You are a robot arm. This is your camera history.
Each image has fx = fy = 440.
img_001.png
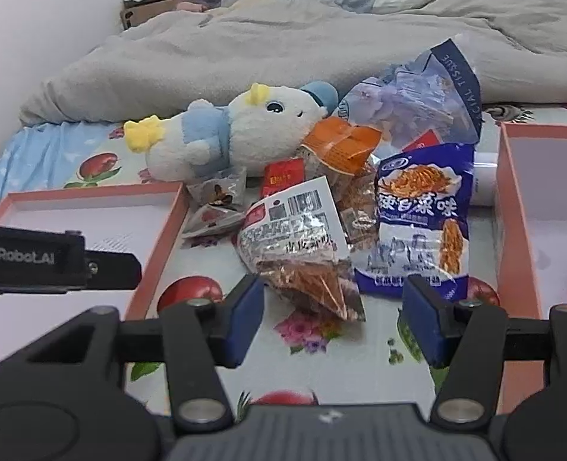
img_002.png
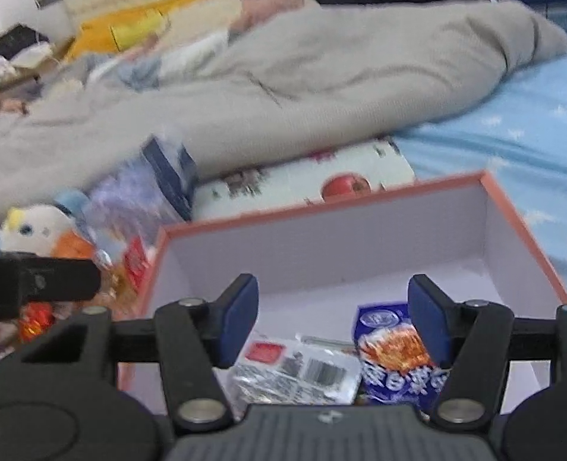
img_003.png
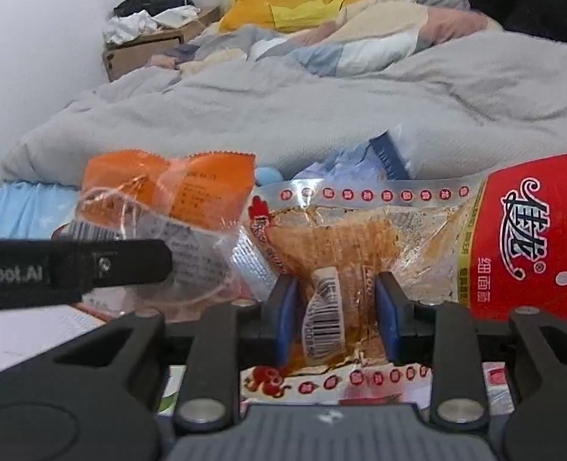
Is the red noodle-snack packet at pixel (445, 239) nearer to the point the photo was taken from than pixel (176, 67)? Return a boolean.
true
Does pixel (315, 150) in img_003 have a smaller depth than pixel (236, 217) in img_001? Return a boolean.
false
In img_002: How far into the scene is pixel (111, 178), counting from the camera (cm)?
61.9
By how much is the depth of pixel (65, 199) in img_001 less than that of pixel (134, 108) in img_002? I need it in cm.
26.6
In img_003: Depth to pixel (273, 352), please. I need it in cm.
9.2
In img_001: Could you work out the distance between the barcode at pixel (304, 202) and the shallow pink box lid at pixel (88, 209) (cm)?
31.2
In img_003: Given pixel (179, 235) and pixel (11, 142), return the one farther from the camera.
pixel (11, 142)
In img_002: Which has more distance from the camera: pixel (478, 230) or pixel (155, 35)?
pixel (155, 35)
